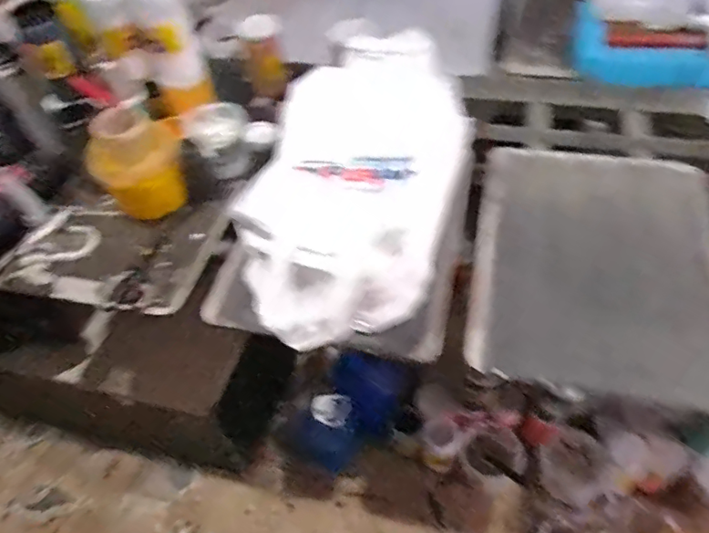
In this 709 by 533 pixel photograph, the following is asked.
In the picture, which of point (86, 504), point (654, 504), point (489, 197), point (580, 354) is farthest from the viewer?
point (86, 504)

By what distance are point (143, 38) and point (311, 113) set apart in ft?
1.12

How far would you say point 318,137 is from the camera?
3.635 feet

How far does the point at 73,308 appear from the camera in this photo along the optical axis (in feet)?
4.43

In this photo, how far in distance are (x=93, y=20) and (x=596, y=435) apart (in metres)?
1.50

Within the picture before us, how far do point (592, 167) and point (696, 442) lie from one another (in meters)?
0.78

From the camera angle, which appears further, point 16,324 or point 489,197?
point 16,324

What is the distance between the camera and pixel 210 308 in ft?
3.10

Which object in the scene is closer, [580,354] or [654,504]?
[580,354]

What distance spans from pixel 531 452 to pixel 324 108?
3.380 ft

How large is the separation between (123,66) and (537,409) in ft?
4.16

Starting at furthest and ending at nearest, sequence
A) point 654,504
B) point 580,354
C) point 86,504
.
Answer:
point 86,504, point 654,504, point 580,354

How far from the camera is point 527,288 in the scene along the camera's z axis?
3.152ft

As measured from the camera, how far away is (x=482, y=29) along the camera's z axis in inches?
64.48

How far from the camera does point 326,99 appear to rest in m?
1.07

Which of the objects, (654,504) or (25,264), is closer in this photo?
(25,264)

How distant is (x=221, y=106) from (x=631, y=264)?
867mm

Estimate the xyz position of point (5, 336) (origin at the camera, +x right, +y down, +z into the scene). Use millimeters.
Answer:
(-894, 179, 1345)

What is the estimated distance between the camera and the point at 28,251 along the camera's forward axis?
980mm

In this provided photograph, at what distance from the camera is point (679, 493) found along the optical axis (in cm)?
133.4

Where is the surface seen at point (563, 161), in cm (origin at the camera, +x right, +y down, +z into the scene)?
(43.6, -22.0, 109.3)

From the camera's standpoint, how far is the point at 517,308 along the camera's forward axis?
0.96 meters

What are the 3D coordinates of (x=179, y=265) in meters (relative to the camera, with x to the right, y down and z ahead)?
(-0.330, -0.003, 0.991)
